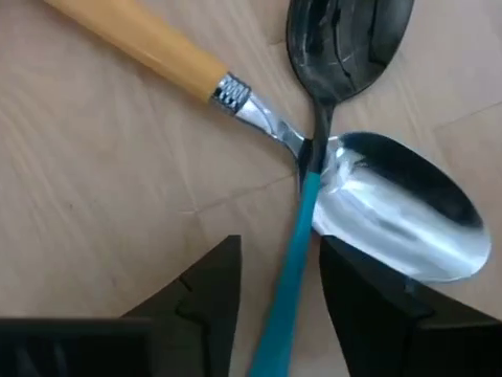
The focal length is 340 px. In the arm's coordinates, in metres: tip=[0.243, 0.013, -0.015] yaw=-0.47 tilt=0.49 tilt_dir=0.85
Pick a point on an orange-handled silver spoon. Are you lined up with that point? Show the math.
Orange-handled silver spoon: at (400, 218)
Where the gripper would land: (280, 247)
Gap right in the picture: about 0.035 m
Gap up in the picture: about 0.010 m
Picture right, in the arm's axes = (cos(yaw), sin(yaw)) = (cos(-0.47), sin(-0.47)) = (0.892, -0.453)
Picture up, in the arm's axes = (-sin(yaw), cos(yaw)) = (0.453, 0.892)
Move = gap right * picture right + gap up * picture up = 0.035 * (0.892, -0.453) + 0.010 * (0.453, 0.892) = (0.036, -0.007) m
Target = tip + move = (0.243, 0.013) + (0.036, -0.007) = (0.279, 0.006) m
Distance to move = sqrt(0.036^2 + (-0.007)^2) = 0.037 m
Lined up (within 0.02 m)? 0.037 >= 0.02, so no
